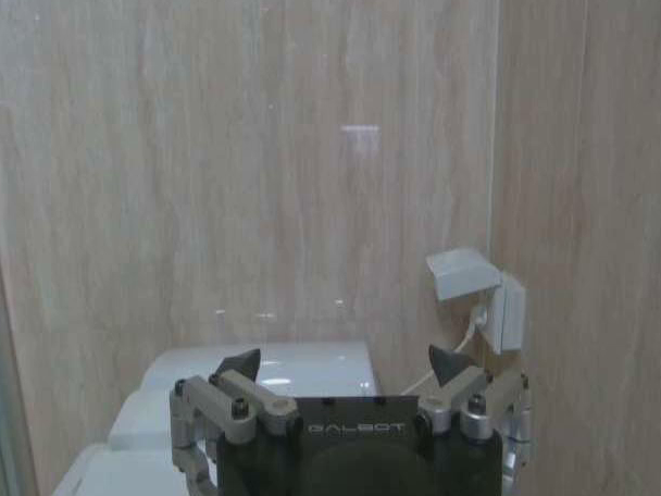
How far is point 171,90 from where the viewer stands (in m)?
0.710

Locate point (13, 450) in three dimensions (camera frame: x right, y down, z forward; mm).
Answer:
(-740, 355, 815)

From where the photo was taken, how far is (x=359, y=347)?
26.58 inches

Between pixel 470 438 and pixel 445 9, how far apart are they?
0.705 m

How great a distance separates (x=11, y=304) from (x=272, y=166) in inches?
24.96

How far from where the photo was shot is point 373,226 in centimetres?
74.6

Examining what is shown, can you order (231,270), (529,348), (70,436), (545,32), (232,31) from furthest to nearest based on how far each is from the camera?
(70,436) → (231,270) → (232,31) → (529,348) → (545,32)

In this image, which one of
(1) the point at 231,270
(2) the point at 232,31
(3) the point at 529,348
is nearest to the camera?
(3) the point at 529,348

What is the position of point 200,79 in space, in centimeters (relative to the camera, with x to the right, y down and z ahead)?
(-26.1, -25.3, 70.6)

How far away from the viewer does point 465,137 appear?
0.718 m

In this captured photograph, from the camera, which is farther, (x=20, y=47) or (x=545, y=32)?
(x=20, y=47)

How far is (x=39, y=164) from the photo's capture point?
734 millimetres

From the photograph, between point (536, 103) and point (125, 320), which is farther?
point (125, 320)

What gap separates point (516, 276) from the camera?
63.4 cm

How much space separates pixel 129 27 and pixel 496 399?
0.815 metres

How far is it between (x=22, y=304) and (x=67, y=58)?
0.419 meters

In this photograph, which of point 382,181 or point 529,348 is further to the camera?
point 382,181

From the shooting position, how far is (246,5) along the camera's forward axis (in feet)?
2.259

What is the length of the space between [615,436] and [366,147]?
0.522m

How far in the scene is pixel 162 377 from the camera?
60.4 centimetres

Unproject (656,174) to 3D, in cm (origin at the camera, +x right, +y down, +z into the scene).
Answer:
(34.2, -5.8, 36.4)

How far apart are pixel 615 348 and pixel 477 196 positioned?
36.3cm

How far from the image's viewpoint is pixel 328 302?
771mm
